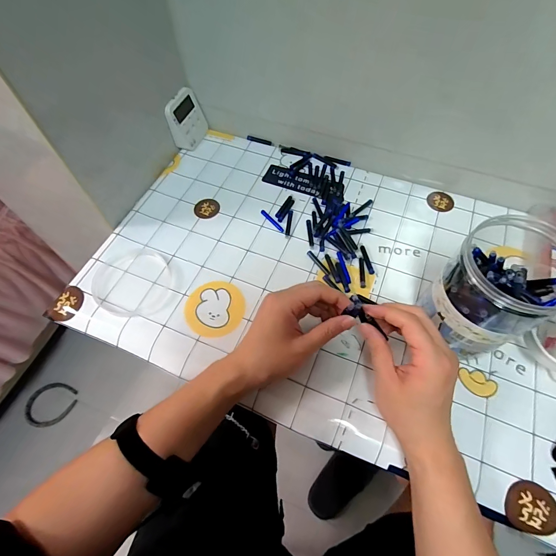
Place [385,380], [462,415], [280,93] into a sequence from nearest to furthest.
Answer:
[385,380], [462,415], [280,93]

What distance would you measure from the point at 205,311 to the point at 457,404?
1.044 ft

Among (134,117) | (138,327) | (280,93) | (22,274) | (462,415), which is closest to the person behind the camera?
(462,415)

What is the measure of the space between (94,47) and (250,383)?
46.1cm

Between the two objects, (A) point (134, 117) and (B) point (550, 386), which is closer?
(B) point (550, 386)

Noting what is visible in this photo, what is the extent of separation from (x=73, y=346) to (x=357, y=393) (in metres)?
1.15

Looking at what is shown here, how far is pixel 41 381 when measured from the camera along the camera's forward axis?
1.12 m

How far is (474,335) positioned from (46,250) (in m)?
1.04

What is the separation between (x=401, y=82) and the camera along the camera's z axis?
1.671 ft

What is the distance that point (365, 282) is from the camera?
0.45 meters

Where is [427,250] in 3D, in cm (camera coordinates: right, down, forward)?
(21.5, -4.0, 47.5)

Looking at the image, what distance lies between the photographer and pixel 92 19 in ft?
1.34

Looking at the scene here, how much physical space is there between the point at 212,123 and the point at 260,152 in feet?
0.37

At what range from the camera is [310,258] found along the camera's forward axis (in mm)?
470

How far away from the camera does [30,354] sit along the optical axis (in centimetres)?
98.9

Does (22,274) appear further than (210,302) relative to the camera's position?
Yes

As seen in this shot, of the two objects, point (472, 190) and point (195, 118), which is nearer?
point (472, 190)

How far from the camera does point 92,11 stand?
40.6 cm

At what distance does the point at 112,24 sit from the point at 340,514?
1.17 metres

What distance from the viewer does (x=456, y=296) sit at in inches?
13.48

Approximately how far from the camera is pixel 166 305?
0.44 m

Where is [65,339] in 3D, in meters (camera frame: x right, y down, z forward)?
(-0.771, 0.223, 1.200)

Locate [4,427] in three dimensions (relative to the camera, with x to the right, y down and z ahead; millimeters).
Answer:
(-864, 472, 1041)
